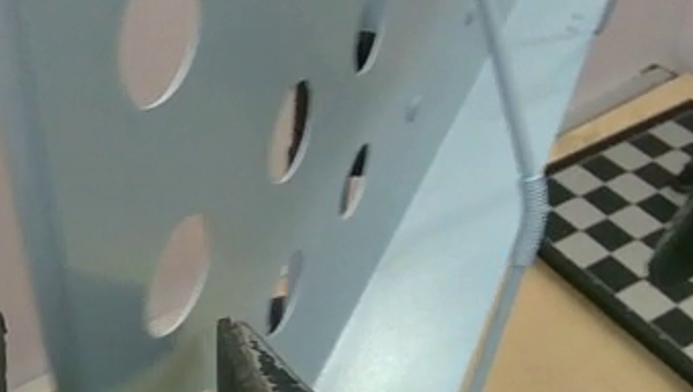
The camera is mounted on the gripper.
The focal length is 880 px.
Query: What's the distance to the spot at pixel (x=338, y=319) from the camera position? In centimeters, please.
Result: ~25.5 cm.
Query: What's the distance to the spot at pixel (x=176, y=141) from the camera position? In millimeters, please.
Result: ~128 mm.
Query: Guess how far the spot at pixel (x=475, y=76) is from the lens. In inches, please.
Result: ~14.6 in.
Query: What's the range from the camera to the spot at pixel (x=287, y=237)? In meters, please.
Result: ~0.189 m.
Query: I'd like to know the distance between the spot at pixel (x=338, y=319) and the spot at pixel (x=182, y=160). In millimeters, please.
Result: ~131 mm.
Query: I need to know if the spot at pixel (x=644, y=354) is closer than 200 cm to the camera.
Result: Yes.
